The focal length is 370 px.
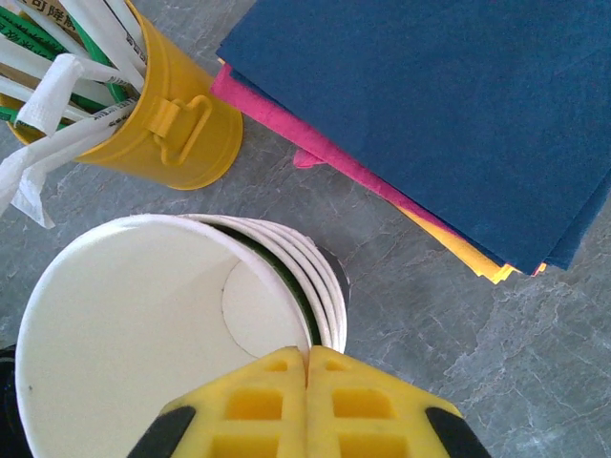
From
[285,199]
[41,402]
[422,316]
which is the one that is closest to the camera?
[41,402]

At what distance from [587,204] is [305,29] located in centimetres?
17.0

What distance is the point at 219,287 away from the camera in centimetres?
17.8

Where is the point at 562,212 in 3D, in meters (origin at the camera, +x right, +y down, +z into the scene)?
(0.120, -0.006, 0.175)

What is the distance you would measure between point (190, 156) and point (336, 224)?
0.11m

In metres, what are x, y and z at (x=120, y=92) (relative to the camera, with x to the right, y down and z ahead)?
(-0.098, -0.069, 0.192)

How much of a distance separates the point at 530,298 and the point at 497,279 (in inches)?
2.95

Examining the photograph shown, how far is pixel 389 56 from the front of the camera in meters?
0.20

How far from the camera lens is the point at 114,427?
0.12 metres

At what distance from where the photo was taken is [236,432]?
5.8cm

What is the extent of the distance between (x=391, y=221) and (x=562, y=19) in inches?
5.65

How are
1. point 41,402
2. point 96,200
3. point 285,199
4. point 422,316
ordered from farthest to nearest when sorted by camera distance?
point 96,200 → point 285,199 → point 422,316 → point 41,402

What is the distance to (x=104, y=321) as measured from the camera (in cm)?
12.7

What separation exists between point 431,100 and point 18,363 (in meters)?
0.20

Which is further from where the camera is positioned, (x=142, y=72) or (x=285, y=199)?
(x=285, y=199)

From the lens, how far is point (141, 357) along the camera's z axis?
0.14 metres

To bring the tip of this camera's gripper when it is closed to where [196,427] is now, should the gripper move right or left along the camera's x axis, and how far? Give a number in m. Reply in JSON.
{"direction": "left", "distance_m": 0.018}

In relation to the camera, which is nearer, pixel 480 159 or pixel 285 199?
pixel 480 159

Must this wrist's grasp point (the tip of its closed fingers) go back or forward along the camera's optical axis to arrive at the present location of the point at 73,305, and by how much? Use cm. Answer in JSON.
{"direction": "forward", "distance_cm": 2.2}

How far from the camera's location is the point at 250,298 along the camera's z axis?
182 mm

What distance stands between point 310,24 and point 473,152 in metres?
0.11

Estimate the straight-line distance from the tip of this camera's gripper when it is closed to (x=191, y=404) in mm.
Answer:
36

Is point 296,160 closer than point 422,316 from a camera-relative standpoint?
Yes

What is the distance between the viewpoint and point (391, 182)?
0.20 meters

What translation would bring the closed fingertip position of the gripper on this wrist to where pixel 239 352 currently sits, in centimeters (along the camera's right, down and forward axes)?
(-3.4, 2.6, 8.6)

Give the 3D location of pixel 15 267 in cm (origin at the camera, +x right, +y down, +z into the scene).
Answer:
(-26.5, 3.8, 33.4)

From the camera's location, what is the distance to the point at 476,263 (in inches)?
7.36
